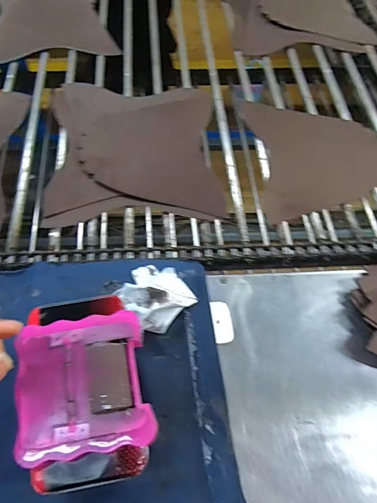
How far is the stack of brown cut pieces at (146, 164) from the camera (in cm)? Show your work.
Opposite edges: (42, 199), (226, 199)
Real size ≈ 31.6 cm
Apparent size = 226 - 42 = 184 px
Focal length ≈ 350 px
Depth = focal length * real size / apparent size = 350 * 31.6 / 184 = 60.1 cm
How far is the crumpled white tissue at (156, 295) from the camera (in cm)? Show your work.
Opposite edges: (132, 270), (176, 318)
Real size ≈ 8.1 cm
Apparent size = sqrt((176 - 132)^2 + (318 - 270)^2) = 65 px
Depth = focal length * real size / apparent size = 350 * 8.1 / 65 = 43.6 cm
